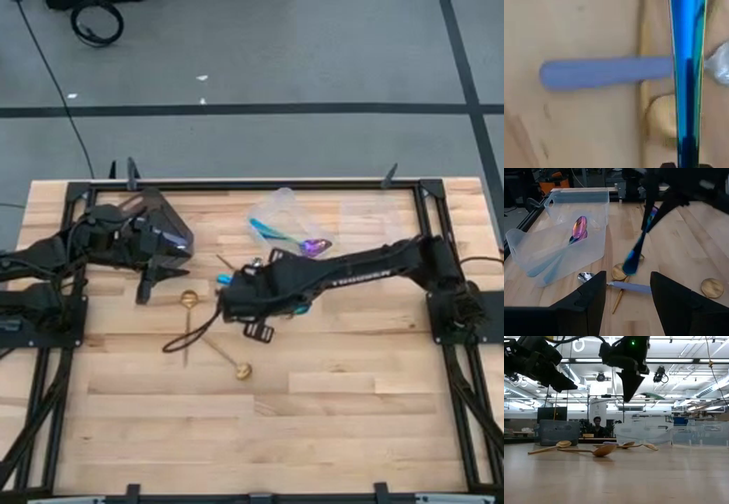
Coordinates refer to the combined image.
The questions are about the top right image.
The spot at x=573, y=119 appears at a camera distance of 224 millimetres.
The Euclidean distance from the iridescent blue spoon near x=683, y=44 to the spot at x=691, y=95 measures 14 millimetres.
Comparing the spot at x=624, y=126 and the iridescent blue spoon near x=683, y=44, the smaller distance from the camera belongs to the iridescent blue spoon near x=683, y=44.
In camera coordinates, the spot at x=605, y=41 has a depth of 229 millimetres.
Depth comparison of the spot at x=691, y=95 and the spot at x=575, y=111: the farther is the spot at x=575, y=111.
